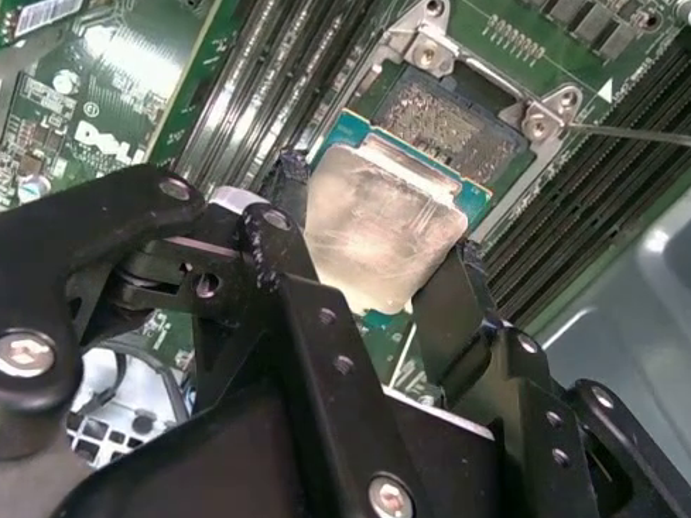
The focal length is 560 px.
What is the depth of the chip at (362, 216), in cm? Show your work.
Real size ≈ 4.1 cm
Opposite edges: (309, 185), (441, 262)
Size in the image = sqrt((441 - 309)^2 + (262 - 185)^2) = 153 px
Distance from the camera = focal length * real size / size in the image = 560 * 4.1 / 153 = 15.0 cm
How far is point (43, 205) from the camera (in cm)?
8.3
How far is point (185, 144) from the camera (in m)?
0.194
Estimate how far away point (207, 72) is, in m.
0.167
